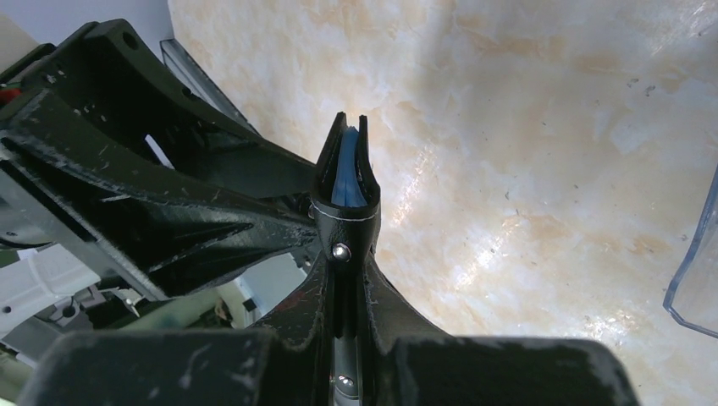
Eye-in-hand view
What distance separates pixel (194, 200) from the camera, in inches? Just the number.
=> 5.7
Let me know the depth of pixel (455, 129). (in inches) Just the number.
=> 9.0
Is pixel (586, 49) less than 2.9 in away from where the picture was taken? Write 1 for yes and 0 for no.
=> 0
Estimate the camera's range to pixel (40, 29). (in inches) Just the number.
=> 19.4
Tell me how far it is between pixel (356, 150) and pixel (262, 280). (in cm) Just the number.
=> 65.3
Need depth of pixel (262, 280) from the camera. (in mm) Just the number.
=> 733
